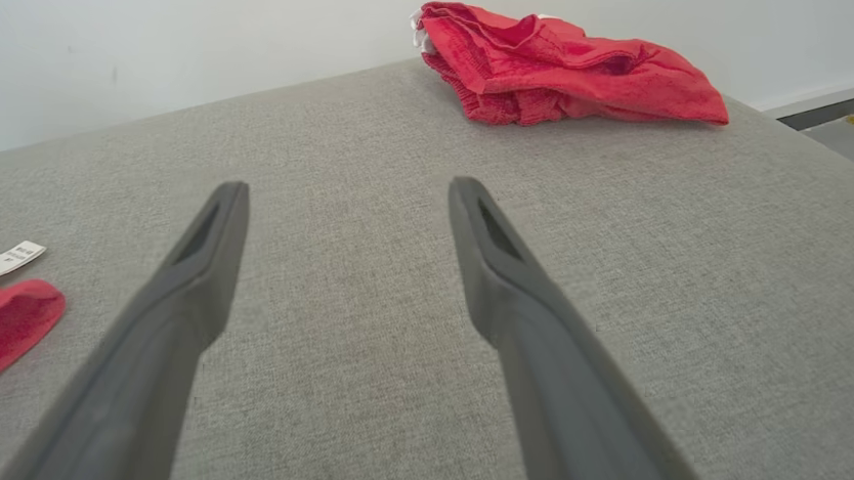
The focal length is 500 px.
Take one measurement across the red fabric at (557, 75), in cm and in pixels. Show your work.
True size ~ 19.3 cm
Opposite edges: (423, 55), (722, 100)
Size in the image = sqrt((722 - 423)**2 + (100 - 55)**2) = 302 px
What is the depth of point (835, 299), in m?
0.20
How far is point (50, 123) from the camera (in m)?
0.57
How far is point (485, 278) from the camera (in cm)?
8.7
